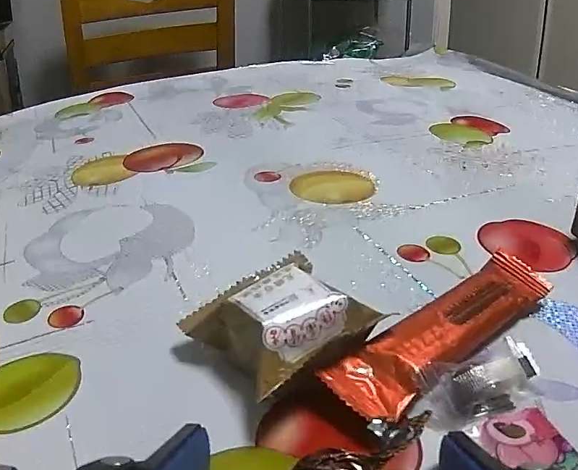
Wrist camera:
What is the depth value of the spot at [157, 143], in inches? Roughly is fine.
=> 17 in
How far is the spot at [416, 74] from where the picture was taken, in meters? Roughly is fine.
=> 0.64 m
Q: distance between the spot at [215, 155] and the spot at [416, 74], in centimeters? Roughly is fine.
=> 36 cm
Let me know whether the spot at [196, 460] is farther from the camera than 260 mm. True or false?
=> false
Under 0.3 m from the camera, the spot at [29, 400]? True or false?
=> true
